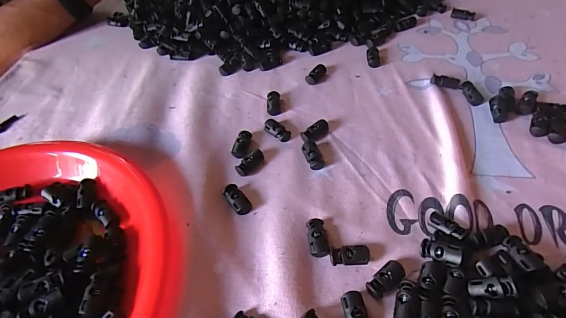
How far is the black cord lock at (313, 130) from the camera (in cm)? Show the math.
Opposite edges: (303, 140), (328, 123)
Physical size ≈ 2.9 cm
Apparent size = sqrt((328 - 303)^2 + (140 - 123)^2) = 30 px
Focal length ≈ 340 px
Depth = focal length * physical size / apparent size = 340 * 2.9 / 30 = 32.9 cm
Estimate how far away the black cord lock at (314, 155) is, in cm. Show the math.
Opposite edges: (306, 141), (320, 169)
Physical size ≈ 2.8 cm
Apparent size = sqrt((320 - 306)^2 + (169 - 141)^2) = 31 px
Depth = focal length * physical size / apparent size = 340 * 2.8 / 31 = 30.7 cm
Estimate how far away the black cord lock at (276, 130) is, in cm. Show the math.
Opposite edges: (265, 121), (290, 139)
Physical size ≈ 2.9 cm
Apparent size = sqrt((290 - 265)^2 + (139 - 121)^2) = 31 px
Depth = focal length * physical size / apparent size = 340 * 2.9 / 31 = 31.8 cm
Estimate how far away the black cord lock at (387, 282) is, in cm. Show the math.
Opposite edges: (370, 295), (402, 265)
Physical size ≈ 3.0 cm
Apparent size = sqrt((402 - 370)^2 + (295 - 265)^2) = 44 px
Depth = focal length * physical size / apparent size = 340 * 3.0 / 44 = 23.2 cm
